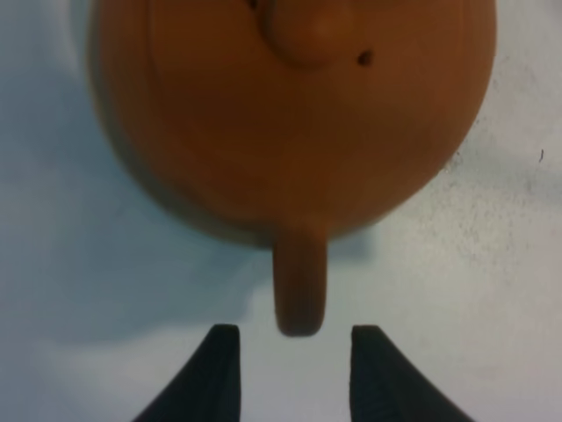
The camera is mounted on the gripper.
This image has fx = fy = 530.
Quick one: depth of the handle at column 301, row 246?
I'd say 11.3 centimeters.
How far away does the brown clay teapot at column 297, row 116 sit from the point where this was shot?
Somewhere near 10.2 centimeters.
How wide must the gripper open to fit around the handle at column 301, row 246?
My estimate is 1.1 centimeters.
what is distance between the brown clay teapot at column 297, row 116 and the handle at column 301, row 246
Looks like 2.8 centimeters.
